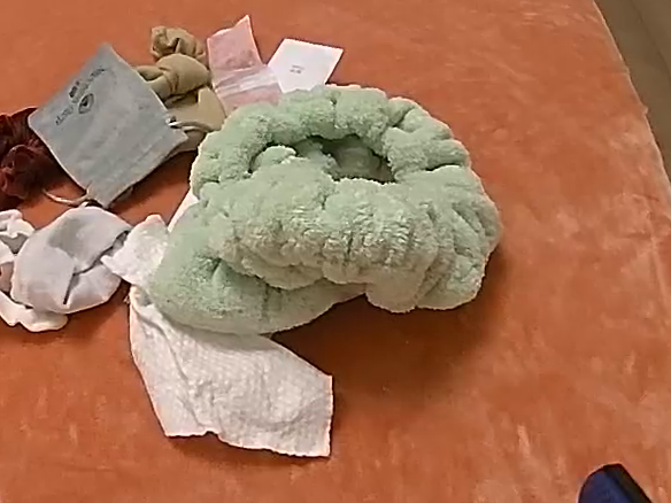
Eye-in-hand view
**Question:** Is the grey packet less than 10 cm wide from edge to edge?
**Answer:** yes

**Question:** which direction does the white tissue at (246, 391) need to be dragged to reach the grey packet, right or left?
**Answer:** left

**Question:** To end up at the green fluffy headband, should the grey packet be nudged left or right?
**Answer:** right

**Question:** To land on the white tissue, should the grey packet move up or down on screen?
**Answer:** down

